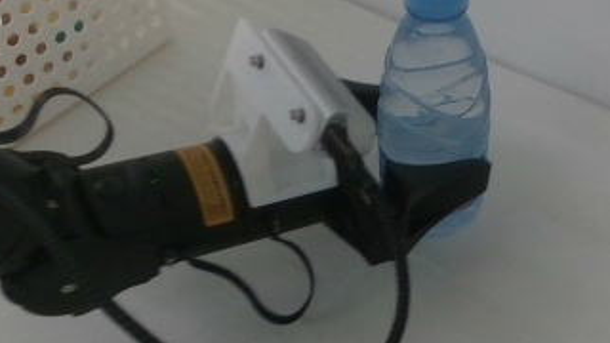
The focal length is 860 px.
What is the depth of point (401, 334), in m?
0.50
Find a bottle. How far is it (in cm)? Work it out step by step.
Pixel: (431, 119)
Endpoints: (386, 63), (487, 63)
Size in pixels = 487 - 386 = 101 px
Real size ≈ 5.3 cm
Depth = focal length × real size / size in pixels = 860 × 5.3 / 101 = 45.1 cm
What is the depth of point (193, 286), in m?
0.52
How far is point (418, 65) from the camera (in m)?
0.44
